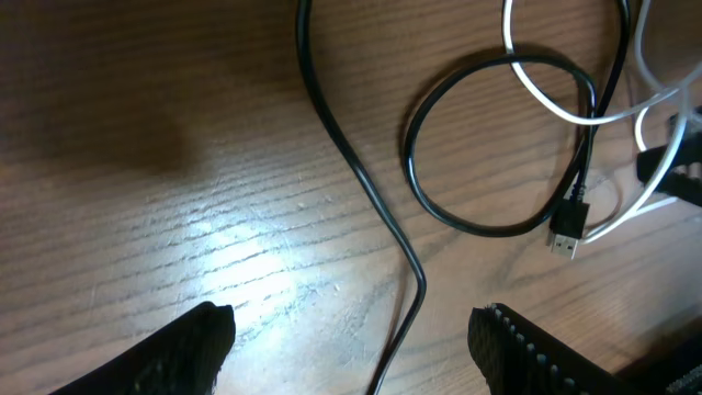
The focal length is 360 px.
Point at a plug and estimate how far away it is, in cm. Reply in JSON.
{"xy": [568, 217], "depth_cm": 20.7}
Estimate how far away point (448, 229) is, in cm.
18.4
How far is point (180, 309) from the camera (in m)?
0.145
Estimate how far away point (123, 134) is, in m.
0.120
